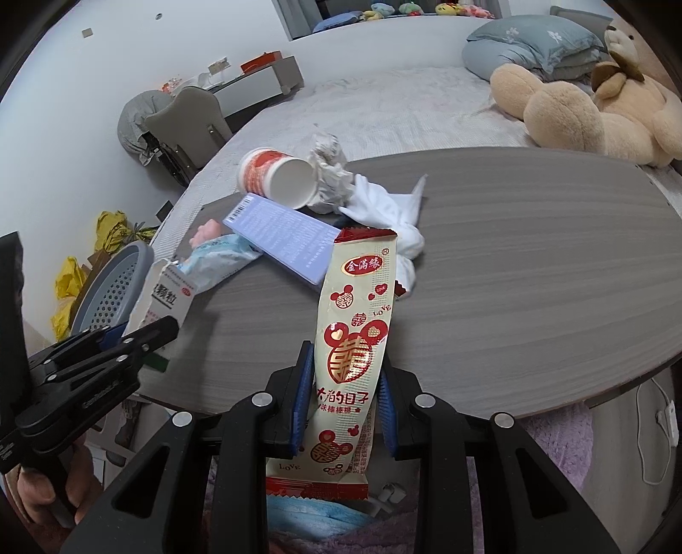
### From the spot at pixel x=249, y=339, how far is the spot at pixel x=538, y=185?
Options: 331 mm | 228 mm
331 mm

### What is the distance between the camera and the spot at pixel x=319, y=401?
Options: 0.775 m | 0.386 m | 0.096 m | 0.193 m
0.096 m

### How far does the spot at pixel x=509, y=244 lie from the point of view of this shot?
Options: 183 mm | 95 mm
183 mm

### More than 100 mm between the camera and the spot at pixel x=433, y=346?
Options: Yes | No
Yes

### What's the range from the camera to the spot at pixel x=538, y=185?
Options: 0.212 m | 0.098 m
0.212 m

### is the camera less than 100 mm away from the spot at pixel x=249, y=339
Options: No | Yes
No

